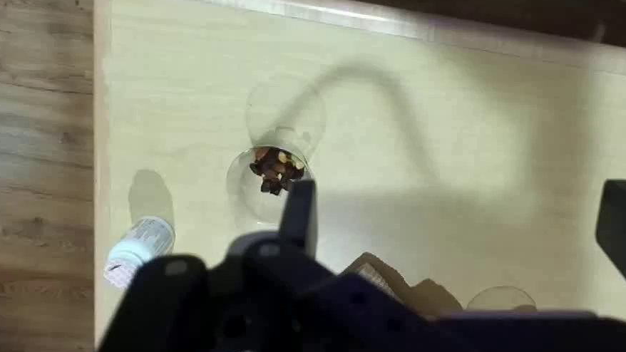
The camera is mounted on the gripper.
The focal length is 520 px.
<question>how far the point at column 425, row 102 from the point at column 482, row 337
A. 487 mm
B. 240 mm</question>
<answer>A.</answer>
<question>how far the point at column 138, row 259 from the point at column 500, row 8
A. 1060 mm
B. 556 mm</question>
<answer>A.</answer>
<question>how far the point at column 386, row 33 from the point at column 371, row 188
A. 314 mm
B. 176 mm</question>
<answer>B.</answer>
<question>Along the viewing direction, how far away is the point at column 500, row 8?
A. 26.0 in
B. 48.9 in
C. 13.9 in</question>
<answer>B.</answer>
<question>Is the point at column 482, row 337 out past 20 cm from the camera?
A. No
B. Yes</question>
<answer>A.</answer>
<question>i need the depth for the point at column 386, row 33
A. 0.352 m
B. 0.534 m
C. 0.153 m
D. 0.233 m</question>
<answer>B.</answer>
